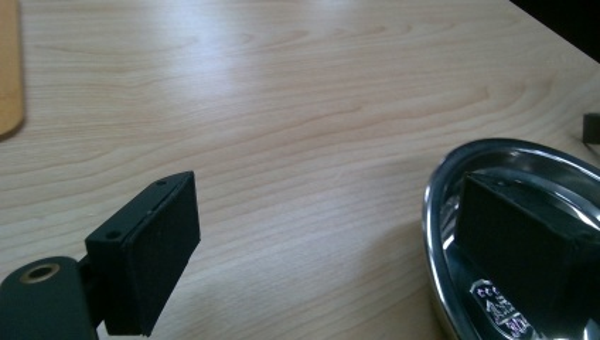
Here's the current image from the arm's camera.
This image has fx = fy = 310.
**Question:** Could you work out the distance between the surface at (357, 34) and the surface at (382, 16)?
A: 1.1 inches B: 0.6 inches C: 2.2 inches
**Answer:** C

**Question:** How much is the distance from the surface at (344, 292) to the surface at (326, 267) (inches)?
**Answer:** 0.5 inches

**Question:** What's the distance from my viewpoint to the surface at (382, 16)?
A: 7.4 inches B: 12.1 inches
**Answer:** B

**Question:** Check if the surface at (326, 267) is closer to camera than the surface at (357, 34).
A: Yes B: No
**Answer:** A

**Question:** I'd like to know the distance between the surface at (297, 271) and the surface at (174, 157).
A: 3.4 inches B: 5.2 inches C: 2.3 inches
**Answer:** A

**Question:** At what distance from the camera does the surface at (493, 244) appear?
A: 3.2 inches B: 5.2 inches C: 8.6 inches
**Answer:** A

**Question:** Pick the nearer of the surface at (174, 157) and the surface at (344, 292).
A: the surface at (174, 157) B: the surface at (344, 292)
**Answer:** B

